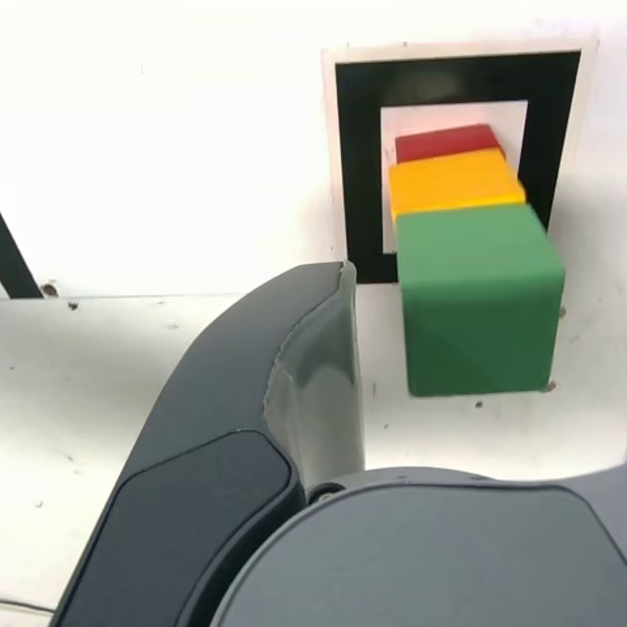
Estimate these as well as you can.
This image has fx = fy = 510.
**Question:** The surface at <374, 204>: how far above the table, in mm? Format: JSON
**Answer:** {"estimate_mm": 0}

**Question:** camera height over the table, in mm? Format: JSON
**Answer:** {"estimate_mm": 224}

